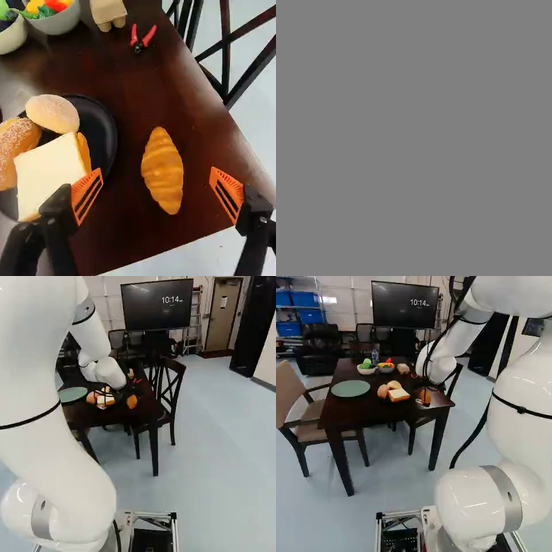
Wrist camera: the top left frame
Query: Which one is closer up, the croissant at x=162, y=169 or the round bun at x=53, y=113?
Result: croissant
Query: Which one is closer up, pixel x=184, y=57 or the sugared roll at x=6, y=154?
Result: sugared roll at x=6, y=154
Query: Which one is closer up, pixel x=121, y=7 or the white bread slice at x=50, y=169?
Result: white bread slice at x=50, y=169
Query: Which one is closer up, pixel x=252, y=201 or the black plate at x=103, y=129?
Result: pixel x=252, y=201
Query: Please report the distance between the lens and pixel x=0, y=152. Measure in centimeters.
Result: 25.2
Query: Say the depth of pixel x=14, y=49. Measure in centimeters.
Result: 47.9
